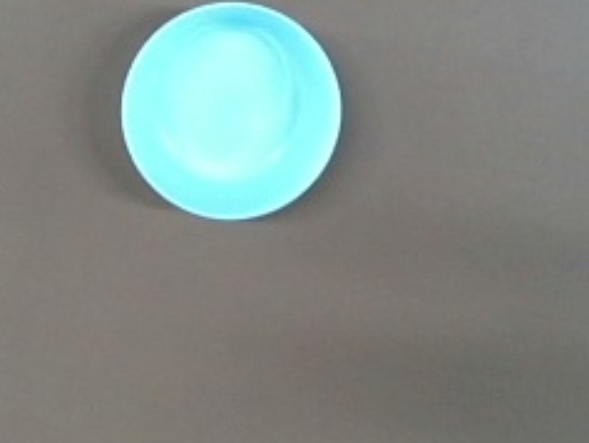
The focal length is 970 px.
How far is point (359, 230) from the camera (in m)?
0.585
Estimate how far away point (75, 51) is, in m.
0.559
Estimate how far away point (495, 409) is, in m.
0.610
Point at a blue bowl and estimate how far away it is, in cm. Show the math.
Location: (232, 88)
Opposite edges: (231, 3), (231, 220)
Span in the image = 220 - 3 = 217 px
Actual span ≈ 12.1 cm
Distance = focal length * actual span / span in the image = 970 * 12.1 / 217 = 54.1 cm
